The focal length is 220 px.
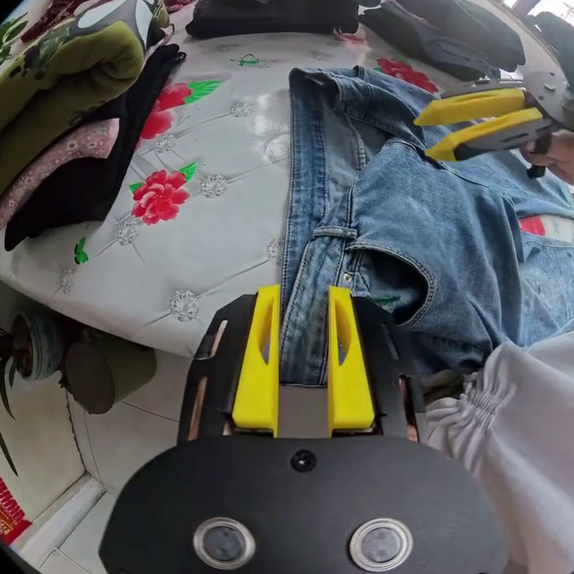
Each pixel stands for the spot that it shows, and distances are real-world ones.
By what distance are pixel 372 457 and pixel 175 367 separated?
1248 millimetres

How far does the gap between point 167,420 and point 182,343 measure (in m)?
1.158

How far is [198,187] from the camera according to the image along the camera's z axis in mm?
253

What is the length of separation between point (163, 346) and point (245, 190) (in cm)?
21.3

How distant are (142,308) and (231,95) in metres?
0.343

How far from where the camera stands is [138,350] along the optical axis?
900 millimetres

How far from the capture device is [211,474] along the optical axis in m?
0.043

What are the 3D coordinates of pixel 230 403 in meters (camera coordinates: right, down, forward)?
(-0.019, 0.038, 0.067)

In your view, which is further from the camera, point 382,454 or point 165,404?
point 165,404

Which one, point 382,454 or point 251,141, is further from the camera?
point 251,141

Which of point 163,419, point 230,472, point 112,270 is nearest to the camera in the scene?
point 230,472

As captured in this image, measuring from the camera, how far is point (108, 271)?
22.9 cm

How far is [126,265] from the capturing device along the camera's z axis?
23.1 centimetres

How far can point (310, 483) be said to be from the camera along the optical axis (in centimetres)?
4.1

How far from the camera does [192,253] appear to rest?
239 millimetres

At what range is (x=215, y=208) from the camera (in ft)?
0.820

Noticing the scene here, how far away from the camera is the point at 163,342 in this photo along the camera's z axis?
0.788 feet

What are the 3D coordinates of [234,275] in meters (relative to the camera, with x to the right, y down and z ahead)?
(-0.058, -0.013, 0.239)

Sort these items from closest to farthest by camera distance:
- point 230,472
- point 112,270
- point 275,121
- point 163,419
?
point 230,472, point 112,270, point 275,121, point 163,419

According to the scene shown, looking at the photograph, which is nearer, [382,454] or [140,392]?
[382,454]

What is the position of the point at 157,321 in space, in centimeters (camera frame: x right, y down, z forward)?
(-15.0, 3.9, 23.1)

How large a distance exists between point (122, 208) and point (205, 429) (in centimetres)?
30.7

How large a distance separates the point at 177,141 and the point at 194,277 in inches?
8.17
